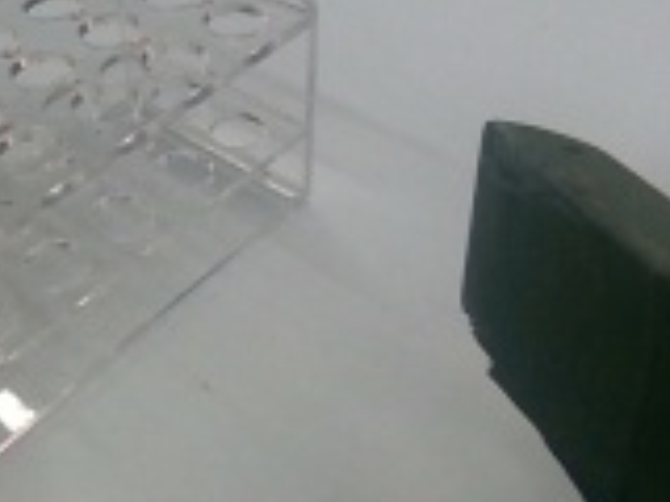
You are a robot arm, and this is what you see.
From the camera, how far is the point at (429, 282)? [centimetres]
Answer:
Maybe 27.5 centimetres.
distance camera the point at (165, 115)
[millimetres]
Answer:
Roughly 213 millimetres.
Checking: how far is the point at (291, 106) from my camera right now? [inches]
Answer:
The depth is 13.1 inches.
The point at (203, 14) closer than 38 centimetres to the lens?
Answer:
Yes.
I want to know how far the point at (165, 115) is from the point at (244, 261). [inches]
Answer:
2.9 inches
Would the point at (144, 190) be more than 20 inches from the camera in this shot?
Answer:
No.
